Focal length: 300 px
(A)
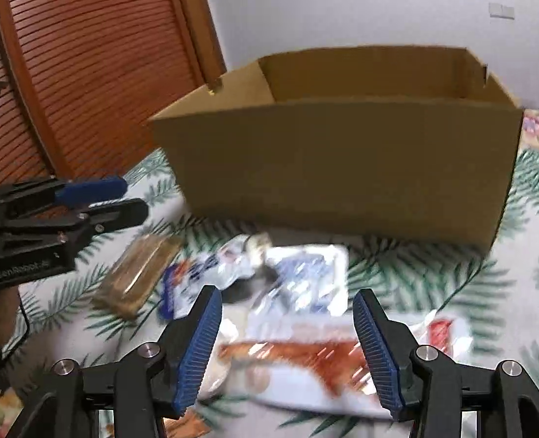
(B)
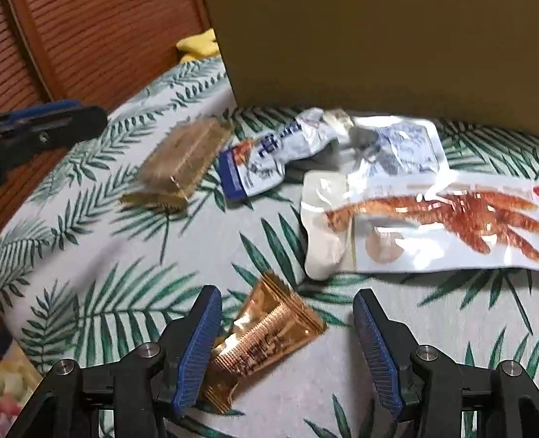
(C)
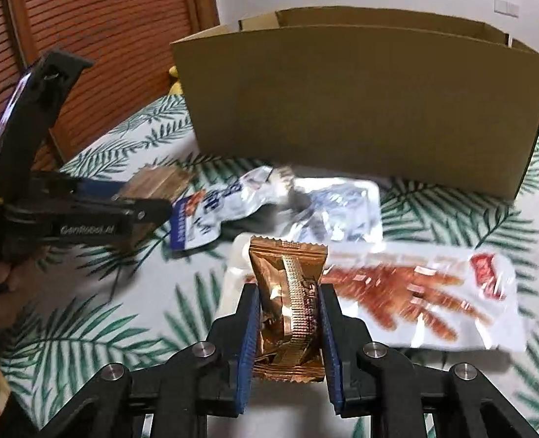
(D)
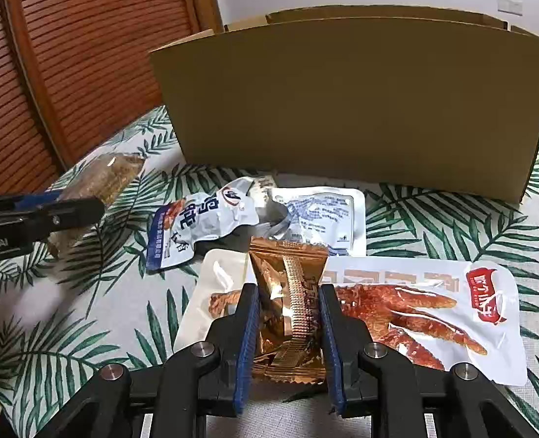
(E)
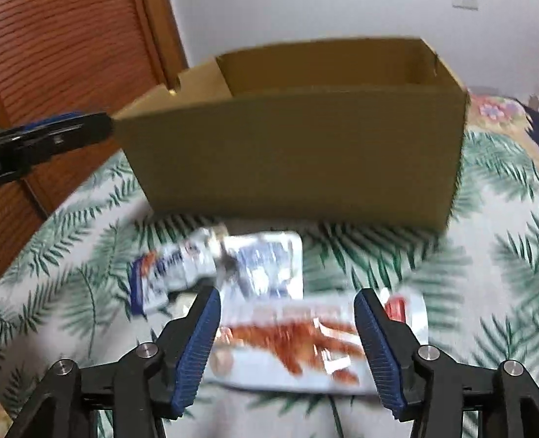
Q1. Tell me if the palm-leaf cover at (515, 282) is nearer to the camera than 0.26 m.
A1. Yes

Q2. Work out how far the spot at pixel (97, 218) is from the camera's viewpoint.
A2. Around 0.361 m

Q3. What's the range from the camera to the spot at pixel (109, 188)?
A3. Around 0.419 m

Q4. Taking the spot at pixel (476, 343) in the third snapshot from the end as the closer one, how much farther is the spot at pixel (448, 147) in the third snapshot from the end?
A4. Around 0.082 m

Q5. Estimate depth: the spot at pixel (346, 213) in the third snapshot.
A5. Around 0.193 m

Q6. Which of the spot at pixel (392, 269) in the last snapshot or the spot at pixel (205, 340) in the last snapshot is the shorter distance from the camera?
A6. The spot at pixel (205, 340) in the last snapshot

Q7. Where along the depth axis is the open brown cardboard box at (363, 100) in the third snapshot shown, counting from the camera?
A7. Around 0.198 m

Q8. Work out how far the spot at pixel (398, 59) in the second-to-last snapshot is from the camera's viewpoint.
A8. Around 0.148 m

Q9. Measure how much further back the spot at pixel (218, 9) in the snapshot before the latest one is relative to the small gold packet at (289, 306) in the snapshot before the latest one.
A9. Around 1.656 m

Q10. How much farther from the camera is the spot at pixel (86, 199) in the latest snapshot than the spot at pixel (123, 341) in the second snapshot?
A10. 0.274 m

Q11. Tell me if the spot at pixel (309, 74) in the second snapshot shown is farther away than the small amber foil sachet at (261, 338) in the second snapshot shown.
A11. Yes

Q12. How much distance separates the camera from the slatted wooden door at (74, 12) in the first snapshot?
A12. Around 0.599 m

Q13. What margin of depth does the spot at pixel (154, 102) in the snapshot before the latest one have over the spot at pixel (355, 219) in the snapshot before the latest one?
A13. Around 0.756 m

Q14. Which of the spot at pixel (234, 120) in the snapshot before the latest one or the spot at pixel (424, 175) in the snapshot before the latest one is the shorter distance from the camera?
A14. The spot at pixel (424, 175) in the snapshot before the latest one

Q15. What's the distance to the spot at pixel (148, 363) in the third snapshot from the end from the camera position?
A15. Around 0.147 m

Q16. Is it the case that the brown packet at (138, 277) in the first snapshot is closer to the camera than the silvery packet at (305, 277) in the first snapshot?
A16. No

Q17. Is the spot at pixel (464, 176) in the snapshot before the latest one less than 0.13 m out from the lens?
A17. No

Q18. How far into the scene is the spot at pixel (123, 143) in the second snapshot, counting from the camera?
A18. Around 0.303 m

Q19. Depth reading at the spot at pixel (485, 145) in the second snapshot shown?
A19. Around 0.179 m

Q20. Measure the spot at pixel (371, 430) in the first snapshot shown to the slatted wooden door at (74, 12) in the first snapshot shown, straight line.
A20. Around 1.079 m

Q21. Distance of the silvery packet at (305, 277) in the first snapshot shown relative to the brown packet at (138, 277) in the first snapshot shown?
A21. Around 0.149 m

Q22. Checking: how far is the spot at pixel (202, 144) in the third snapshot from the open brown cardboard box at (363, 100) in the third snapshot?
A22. Around 0.170 m

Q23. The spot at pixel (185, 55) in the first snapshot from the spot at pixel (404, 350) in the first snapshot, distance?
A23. Around 1.258 m

